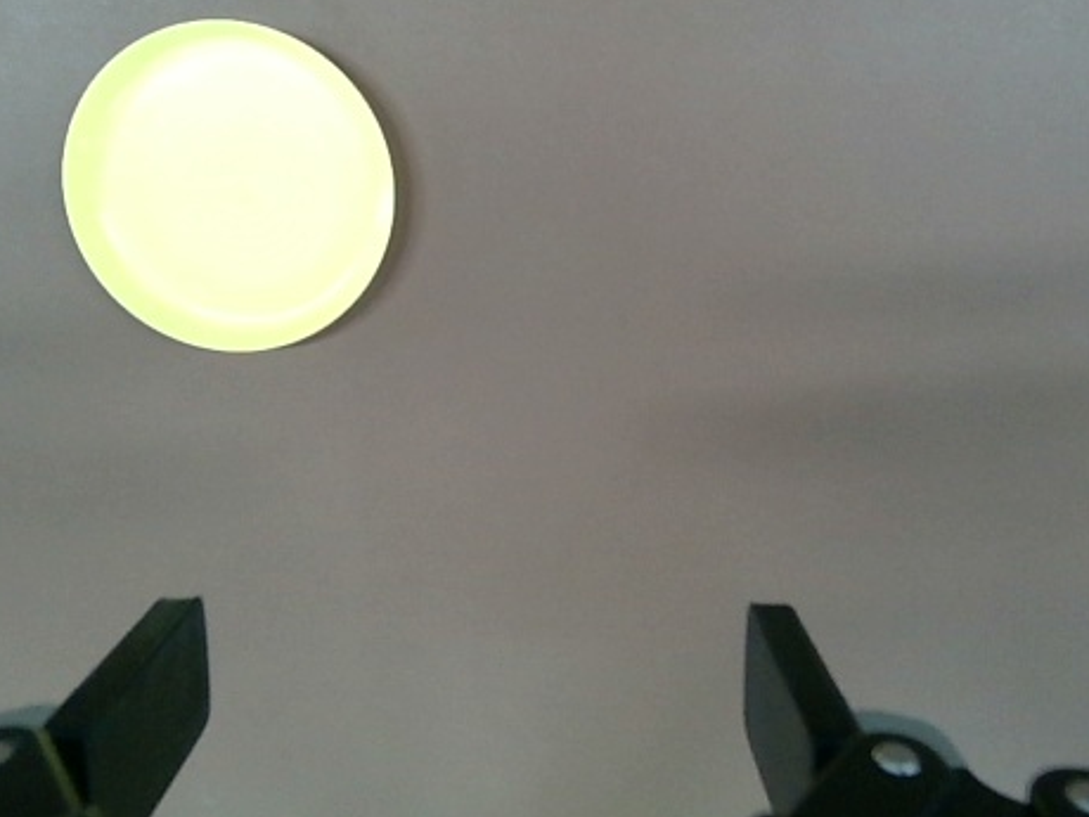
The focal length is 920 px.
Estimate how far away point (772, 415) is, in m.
0.56
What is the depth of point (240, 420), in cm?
55.5
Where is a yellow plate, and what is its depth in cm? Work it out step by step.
Location: (228, 176)
Edges: (107, 65), (348, 306)
Apparent span = √((348 − 107)² + (306 − 65)²) = 341 px
Physical span ≈ 18.8 cm
Depth = focal length × physical span ÷ apparent span = 920 × 18.8 ÷ 341 = 50.7 cm
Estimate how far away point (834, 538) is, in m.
0.57
